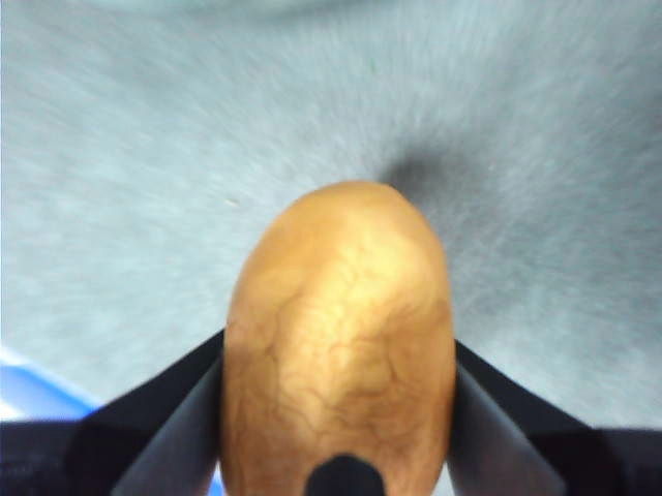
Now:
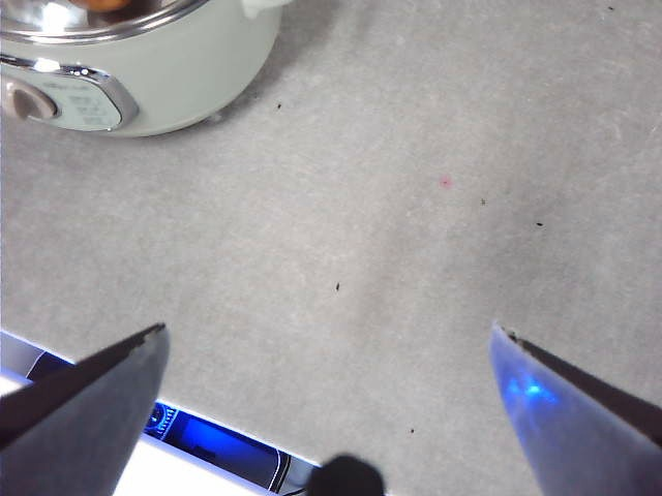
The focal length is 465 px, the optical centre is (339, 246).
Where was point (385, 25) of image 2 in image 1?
out of view
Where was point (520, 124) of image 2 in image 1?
out of view
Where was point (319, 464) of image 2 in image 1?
out of view
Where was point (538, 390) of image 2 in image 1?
moved
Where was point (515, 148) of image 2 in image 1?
out of view
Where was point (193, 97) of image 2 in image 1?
out of view
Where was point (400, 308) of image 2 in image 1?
out of view
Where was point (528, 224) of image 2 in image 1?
out of view
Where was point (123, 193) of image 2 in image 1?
[254, 147]
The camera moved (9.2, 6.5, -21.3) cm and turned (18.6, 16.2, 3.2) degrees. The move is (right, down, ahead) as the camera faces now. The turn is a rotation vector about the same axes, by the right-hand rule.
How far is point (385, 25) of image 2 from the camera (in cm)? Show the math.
Same point in image 1: out of view, so can't triangulate
Depth by eye ≈ 43.9 cm
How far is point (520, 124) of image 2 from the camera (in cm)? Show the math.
Same point in image 1: out of view, so can't triangulate
Depth by eye ≈ 43.3 cm
